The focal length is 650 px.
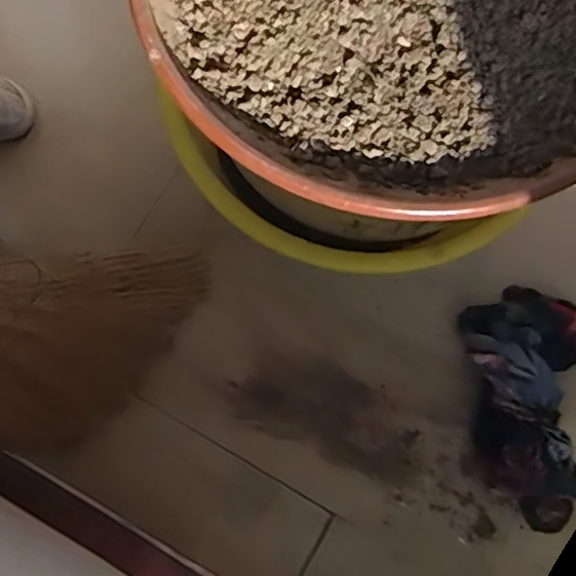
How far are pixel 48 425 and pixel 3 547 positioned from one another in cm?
18.7

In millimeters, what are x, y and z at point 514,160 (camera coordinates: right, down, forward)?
(183, -103, 517)

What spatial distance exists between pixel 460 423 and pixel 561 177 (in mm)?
409

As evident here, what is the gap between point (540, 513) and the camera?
0.809 meters

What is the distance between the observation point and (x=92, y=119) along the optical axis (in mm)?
1216

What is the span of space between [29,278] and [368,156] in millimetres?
331

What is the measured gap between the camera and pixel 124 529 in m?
0.793

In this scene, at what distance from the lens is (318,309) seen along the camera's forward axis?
834 millimetres

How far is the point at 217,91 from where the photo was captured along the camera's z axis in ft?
1.720

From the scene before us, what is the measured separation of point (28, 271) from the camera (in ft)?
1.980

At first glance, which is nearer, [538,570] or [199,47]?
[199,47]

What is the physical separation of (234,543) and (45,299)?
387 mm

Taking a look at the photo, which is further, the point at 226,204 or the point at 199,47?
the point at 226,204

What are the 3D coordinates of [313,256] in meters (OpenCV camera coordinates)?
(0.028, -0.034, 0.696)

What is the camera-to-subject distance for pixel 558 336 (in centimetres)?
80.1

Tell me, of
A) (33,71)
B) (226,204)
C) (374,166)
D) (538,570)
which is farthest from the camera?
(33,71)

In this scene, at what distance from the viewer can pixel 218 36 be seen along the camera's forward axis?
1.761 ft

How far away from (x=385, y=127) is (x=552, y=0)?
0.616ft

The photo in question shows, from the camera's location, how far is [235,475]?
0.813 metres

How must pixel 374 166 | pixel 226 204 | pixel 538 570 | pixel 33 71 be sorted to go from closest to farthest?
pixel 374 166
pixel 226 204
pixel 538 570
pixel 33 71

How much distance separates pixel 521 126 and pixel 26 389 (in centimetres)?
54.2

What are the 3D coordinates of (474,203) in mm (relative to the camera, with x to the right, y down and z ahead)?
(142, -64, 489)

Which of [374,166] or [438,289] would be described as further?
[438,289]
